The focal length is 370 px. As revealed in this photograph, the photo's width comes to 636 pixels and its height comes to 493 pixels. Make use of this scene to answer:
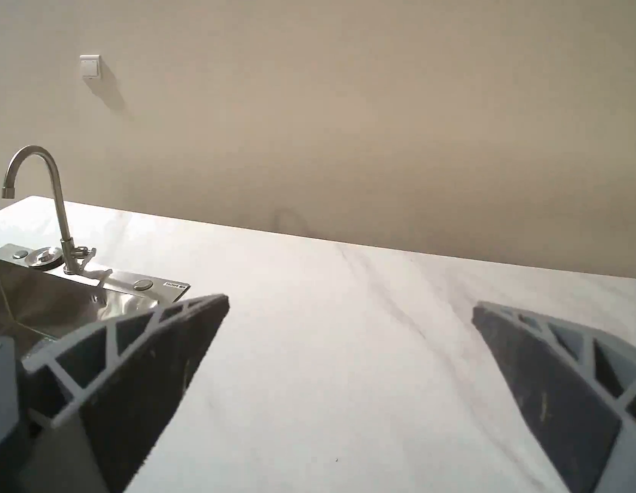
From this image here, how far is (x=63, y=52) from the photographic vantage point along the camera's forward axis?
1126 millimetres

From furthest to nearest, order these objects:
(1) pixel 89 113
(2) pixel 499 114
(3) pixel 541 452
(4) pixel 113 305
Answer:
(1) pixel 89 113
(2) pixel 499 114
(4) pixel 113 305
(3) pixel 541 452

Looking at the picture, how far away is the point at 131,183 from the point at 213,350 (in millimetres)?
932

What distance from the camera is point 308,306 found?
0.730 metres

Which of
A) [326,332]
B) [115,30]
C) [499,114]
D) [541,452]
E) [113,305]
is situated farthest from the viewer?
[115,30]

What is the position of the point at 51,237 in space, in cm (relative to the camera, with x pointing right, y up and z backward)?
(-68.1, 1.1, -91.3)

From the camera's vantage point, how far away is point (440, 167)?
3.511ft

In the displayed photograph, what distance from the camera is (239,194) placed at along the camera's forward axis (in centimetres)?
124.5

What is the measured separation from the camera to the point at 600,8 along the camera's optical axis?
770 mm

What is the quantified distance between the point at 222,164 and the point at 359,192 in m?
0.457

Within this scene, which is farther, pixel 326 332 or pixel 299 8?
pixel 299 8

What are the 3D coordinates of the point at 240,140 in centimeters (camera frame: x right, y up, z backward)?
(-24.8, 33.0, -115.4)

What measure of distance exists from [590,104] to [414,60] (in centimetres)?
52.5

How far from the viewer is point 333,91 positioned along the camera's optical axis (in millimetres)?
1029

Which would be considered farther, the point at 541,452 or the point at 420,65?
the point at 420,65

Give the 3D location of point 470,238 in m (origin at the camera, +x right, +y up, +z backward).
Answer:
(0.489, 0.019, -1.155)

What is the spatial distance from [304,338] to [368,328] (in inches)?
4.54

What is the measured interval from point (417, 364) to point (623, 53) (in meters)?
1.007

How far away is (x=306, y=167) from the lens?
115.5 cm

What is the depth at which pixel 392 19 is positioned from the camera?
2.968ft

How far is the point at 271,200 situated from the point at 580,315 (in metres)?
0.922

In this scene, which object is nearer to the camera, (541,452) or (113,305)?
(541,452)

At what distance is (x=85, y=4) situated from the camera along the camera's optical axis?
40.75 inches
